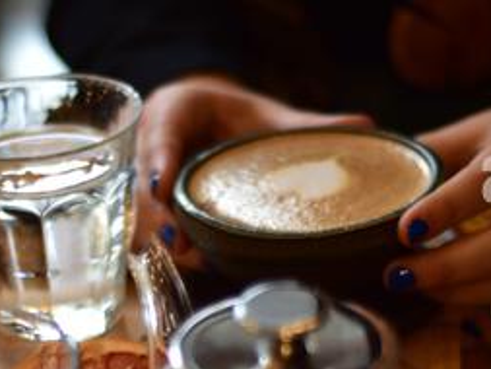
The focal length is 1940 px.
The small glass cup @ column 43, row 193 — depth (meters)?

I'd say 0.772m.

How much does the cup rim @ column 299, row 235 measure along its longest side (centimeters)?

It measures roughly 10.9cm.

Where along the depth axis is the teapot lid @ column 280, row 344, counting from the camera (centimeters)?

Close to 61.7cm.

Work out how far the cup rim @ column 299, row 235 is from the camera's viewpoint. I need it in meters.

Roughly 0.747m.

